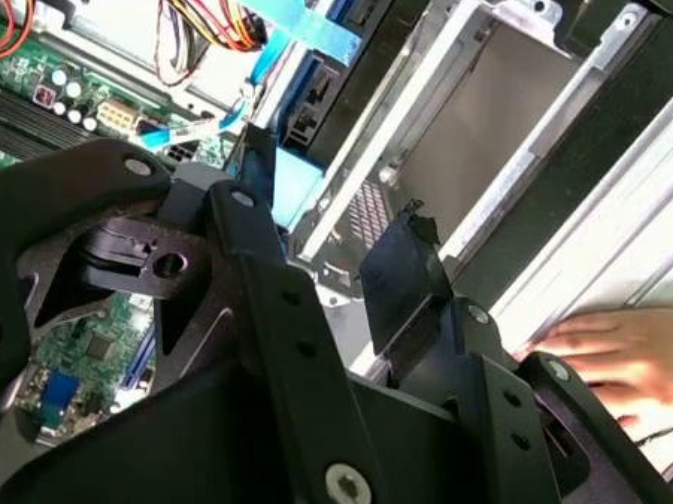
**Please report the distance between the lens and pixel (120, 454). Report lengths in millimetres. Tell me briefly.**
Its depth is about 62 millimeters.

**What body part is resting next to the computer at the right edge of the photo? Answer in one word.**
Hand

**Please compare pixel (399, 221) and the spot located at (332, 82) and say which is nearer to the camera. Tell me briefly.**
Closer: pixel (399, 221)

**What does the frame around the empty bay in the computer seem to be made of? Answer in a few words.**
Bare, silvery metal

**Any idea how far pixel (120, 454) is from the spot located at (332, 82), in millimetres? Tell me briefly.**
154 millimeters or so.

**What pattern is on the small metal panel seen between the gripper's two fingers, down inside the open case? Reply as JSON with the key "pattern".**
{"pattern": "grid of small holes"}

